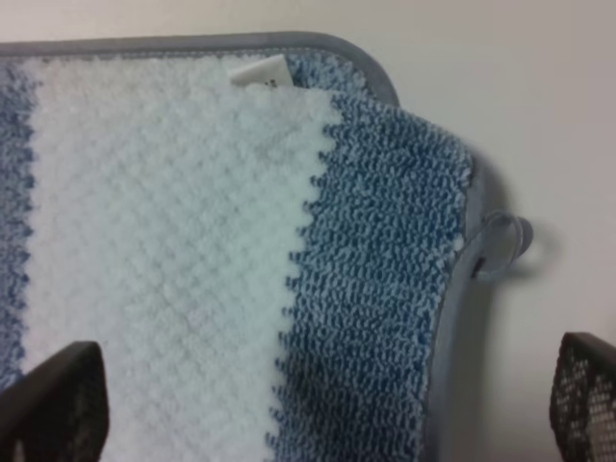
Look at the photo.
Depth estimate for the white label at [259, 71], please.
A: 40.2 cm
B: 9.7 cm
C: 19.7 cm
D: 82.1 cm
=> C
If you measured straight from the white label at [259, 71] to the towel at [192, 250] with a ruler, what would you get?
A: 12.7 cm
B: 6.4 cm
=> B
How much distance separates the camera from the spot at pixel [346, 232]?
A: 18.1 cm
B: 32.9 cm
=> A
Guess how far the towel at [192, 250] is from the lens.
A: 35.4 cm
B: 10.2 cm
C: 19.0 cm
=> C
Range to the spot at pixel [139, 132]?
A: 8.9 cm
B: 18.9 cm
=> B
